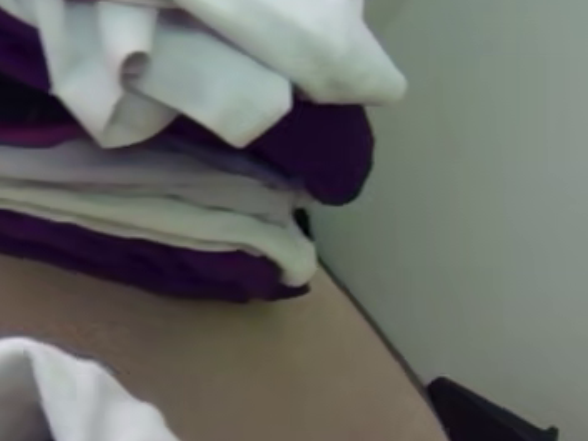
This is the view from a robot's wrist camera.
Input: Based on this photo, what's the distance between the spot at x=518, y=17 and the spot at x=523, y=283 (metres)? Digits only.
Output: 0.70
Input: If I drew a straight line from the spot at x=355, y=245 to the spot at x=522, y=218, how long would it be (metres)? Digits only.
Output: 0.55
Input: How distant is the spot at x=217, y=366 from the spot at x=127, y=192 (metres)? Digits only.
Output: 0.14
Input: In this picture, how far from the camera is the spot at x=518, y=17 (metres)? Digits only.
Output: 1.43
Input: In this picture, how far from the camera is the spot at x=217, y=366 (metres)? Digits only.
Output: 0.39
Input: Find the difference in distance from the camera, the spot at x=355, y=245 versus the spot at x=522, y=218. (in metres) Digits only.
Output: 0.32
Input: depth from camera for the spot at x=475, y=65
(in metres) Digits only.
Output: 1.53
